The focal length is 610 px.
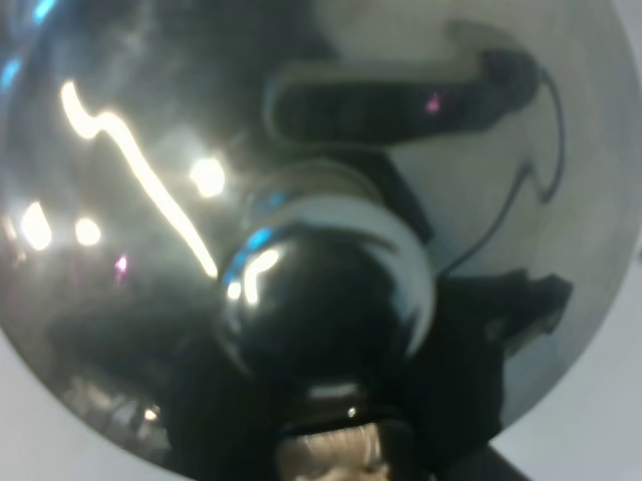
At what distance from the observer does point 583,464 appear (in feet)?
0.890

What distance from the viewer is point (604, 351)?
0.257 m

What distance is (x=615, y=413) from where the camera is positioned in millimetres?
266
